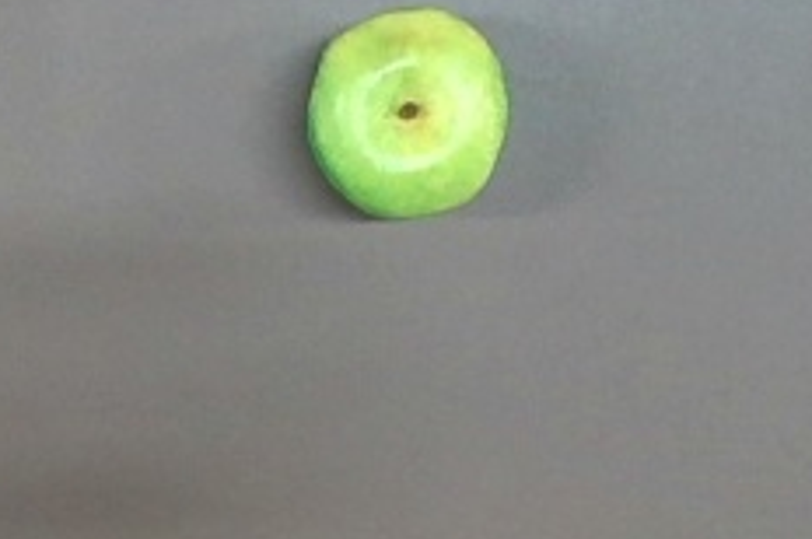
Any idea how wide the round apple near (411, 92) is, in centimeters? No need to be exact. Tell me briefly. Side to side, the width of the round apple near (411, 92) is about 7 cm.
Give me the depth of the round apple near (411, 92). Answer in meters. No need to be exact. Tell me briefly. The round apple near (411, 92) lies at roughly 0.49 m from the camera.
